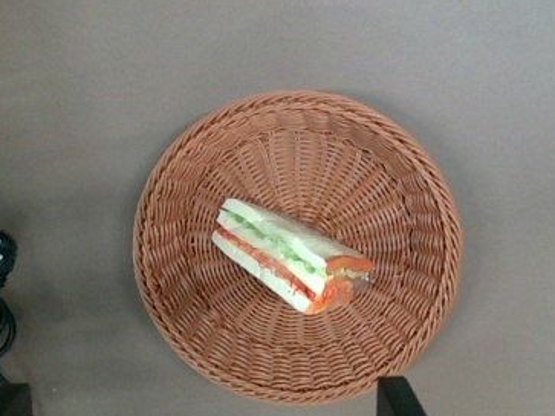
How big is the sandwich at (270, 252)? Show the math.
Real size: about 13.5 cm
Opposite edges: (219, 227), (352, 293)
Size in pixels = sqrt((352 - 219)^2 + (293 - 227)^2) = 148 px
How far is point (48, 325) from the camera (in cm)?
61.9
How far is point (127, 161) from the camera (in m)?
0.577
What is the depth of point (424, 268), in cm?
55.4
